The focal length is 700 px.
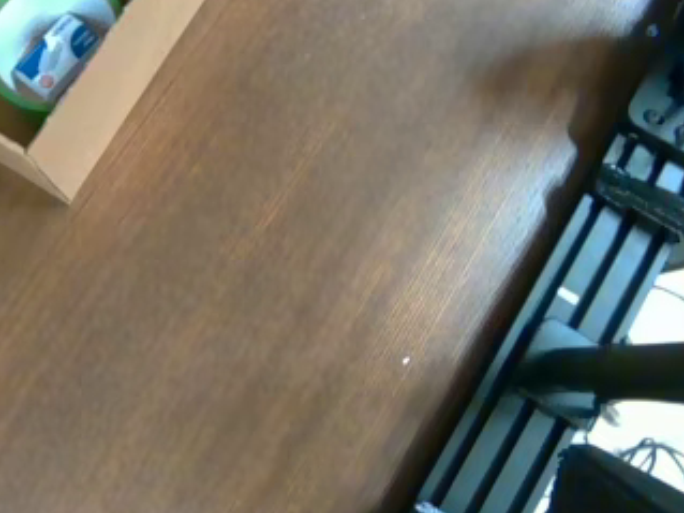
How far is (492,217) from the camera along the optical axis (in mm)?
461

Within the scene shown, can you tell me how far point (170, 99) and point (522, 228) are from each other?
23.8cm

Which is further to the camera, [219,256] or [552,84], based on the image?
[552,84]

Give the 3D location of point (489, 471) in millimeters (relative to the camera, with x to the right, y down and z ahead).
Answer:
(81, 122, 419)

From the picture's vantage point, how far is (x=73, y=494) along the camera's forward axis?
1.295 ft

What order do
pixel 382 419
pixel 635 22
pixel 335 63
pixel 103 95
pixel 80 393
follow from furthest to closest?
pixel 635 22 > pixel 335 63 > pixel 382 419 > pixel 80 393 > pixel 103 95

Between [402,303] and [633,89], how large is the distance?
8.29 inches

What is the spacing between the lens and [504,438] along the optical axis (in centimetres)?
42.2

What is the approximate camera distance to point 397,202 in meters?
0.45

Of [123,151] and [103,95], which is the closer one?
[103,95]

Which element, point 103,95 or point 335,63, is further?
point 335,63

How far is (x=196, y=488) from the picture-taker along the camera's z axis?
0.41 metres

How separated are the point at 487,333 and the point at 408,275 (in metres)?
0.06

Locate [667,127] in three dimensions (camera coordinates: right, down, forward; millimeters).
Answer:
(193, -78, 456)

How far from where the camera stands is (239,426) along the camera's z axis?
417 millimetres

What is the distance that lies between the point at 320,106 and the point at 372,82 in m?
0.04

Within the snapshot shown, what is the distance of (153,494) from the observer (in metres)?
0.40

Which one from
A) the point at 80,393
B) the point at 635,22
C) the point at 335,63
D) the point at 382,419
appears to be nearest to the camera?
the point at 80,393

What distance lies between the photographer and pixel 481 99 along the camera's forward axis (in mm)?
472

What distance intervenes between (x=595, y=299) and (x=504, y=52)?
16.9cm

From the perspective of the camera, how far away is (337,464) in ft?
1.39

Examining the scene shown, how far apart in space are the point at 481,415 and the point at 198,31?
0.30m

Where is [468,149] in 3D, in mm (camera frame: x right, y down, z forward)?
(79, -69, 466)
